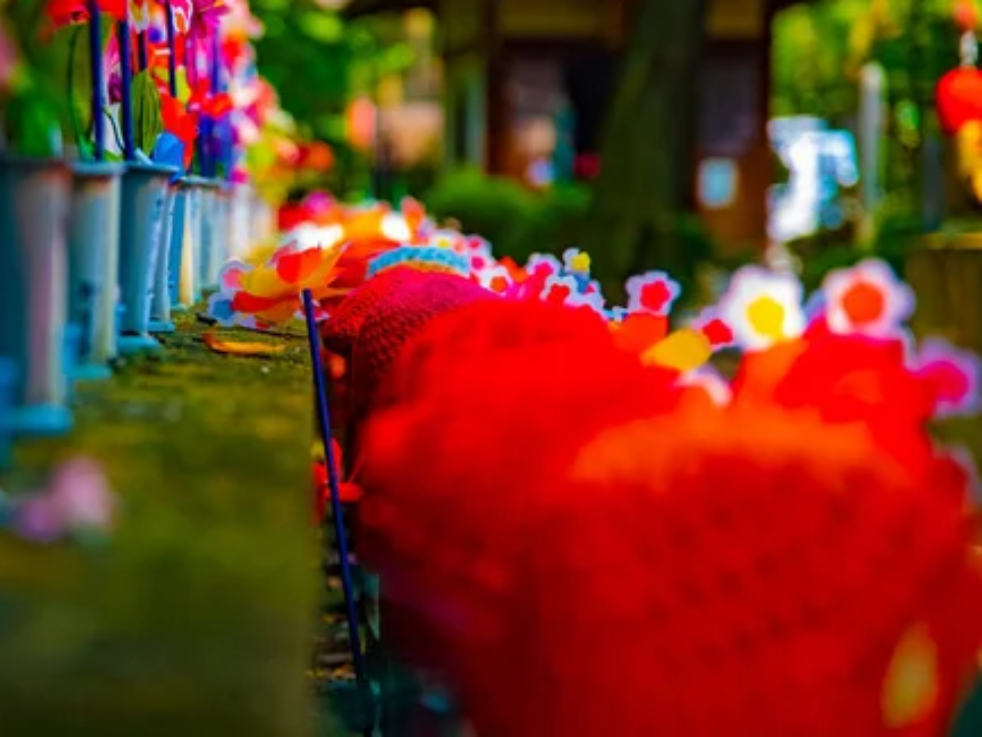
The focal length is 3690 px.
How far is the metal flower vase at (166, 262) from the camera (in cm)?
316.3
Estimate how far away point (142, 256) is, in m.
2.92
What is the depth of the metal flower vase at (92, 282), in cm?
266.2
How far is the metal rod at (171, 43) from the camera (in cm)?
369.5
